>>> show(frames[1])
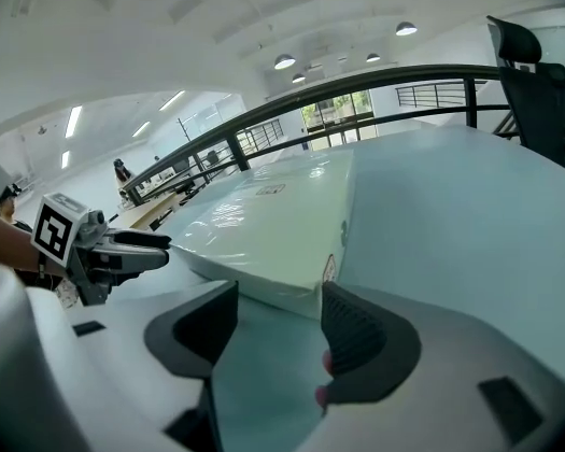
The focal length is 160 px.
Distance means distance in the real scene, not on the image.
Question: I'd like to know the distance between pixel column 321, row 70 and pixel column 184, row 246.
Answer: 779.5 cm

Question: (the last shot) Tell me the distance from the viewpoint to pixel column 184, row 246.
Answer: 15.8 cm

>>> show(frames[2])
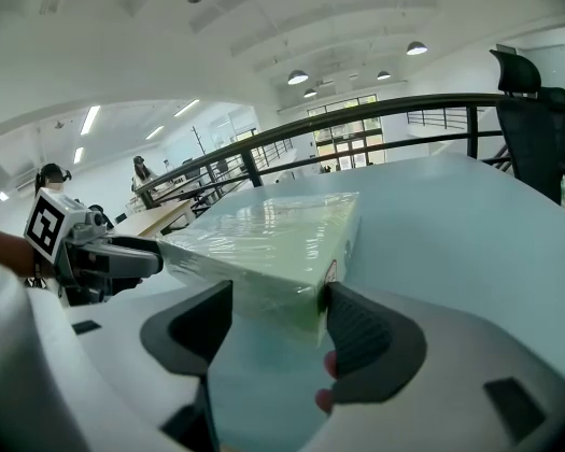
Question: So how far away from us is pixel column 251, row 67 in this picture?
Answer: 369.0 cm

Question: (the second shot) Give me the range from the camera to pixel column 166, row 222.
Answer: 99.0 cm

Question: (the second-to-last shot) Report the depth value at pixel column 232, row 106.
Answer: 422.4 cm

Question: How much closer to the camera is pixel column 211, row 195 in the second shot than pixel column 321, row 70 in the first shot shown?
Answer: 174.8 cm

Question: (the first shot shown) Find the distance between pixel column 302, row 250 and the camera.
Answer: 12.8 cm

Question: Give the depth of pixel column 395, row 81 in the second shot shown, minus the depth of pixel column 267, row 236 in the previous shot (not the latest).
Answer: 415.5 cm

